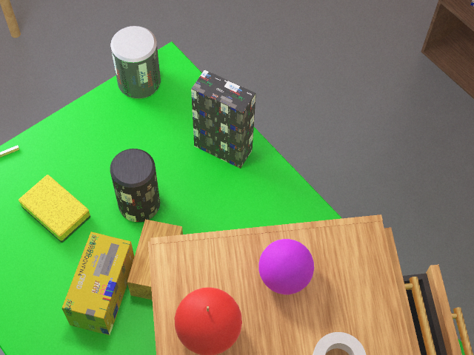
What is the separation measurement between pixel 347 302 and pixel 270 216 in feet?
1.257

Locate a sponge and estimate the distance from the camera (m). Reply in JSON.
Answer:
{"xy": [55, 208], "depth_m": 1.274}

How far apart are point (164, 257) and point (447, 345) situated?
15.73 inches

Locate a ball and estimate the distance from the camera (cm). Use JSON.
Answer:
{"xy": [286, 266], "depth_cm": 89.1}

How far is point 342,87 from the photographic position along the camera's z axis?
7.704 feet

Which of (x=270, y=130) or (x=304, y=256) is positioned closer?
(x=304, y=256)

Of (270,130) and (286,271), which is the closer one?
(286,271)

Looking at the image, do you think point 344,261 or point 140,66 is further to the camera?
point 140,66

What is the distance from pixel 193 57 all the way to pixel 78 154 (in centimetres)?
109.3

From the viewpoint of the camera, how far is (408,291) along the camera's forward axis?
1.170m

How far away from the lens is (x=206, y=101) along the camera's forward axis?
48.31 inches

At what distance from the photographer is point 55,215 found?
1268 mm

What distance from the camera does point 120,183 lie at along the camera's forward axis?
119.0 cm

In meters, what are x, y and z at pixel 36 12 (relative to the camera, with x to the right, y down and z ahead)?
(-0.598, -0.492, 2.461)

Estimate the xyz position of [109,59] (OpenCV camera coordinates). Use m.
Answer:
(-0.369, -0.341, 2.382)

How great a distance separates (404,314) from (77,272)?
478 millimetres

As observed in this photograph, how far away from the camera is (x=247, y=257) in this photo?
960mm

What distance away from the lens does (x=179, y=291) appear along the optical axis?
93.7 cm

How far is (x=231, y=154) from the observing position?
4.333 ft
